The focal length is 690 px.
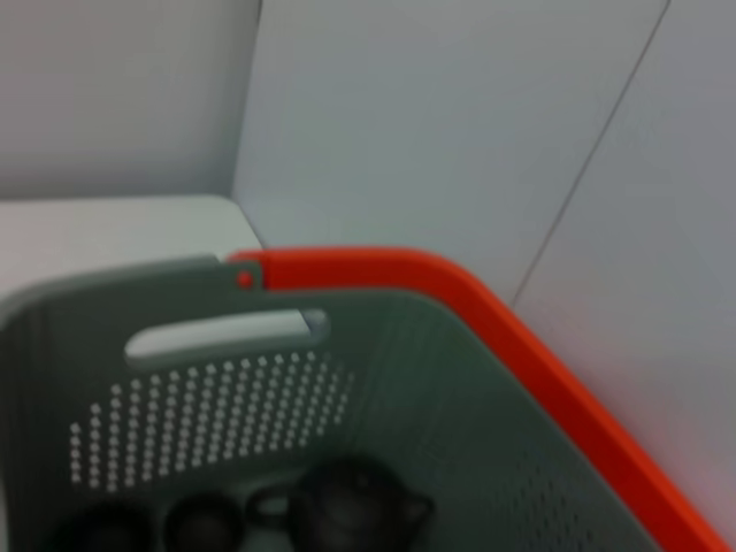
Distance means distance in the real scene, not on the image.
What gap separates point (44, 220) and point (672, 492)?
570 mm

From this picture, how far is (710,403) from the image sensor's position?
32.2 cm

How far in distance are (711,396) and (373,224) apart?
287 mm

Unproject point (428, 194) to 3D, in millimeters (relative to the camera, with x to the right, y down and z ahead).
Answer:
(37, -58, 479)

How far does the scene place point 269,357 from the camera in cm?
40.8

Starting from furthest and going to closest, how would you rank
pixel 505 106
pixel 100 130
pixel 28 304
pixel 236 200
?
1. pixel 236 200
2. pixel 100 130
3. pixel 505 106
4. pixel 28 304

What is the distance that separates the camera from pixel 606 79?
0.348 meters

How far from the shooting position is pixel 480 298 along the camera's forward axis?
1.318 ft

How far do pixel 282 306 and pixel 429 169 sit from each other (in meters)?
0.157

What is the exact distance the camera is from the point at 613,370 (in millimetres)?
366

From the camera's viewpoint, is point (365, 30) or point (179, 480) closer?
point (179, 480)

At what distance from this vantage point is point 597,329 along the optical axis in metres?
0.372

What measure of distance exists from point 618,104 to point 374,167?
0.223 meters

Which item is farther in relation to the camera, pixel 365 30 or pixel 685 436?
pixel 365 30

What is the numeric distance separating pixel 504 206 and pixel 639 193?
0.307 ft

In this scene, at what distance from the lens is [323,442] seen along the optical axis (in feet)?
1.581

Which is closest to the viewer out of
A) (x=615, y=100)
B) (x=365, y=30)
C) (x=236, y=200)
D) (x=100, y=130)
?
(x=615, y=100)

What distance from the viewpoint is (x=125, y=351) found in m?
0.349

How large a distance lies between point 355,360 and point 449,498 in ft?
0.345

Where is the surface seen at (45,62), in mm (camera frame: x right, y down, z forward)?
(-279, -184, 596)

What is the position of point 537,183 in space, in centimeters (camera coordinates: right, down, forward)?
(9.2, -5.4, 39.4)

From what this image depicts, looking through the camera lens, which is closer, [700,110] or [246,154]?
[700,110]

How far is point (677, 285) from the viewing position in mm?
329
